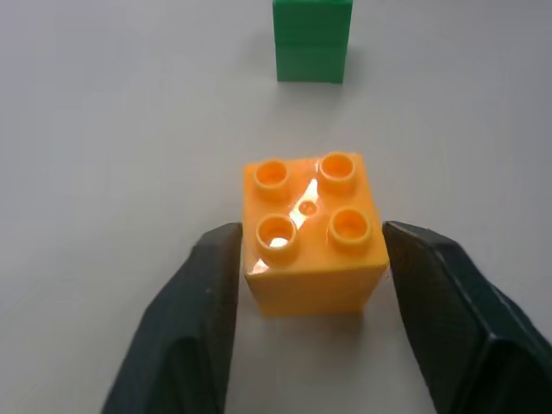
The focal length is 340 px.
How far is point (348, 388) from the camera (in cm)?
8.5
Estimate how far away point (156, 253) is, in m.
0.112
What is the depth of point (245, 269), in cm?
8.0
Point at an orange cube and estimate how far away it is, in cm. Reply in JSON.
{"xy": [315, 252], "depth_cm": 8.0}
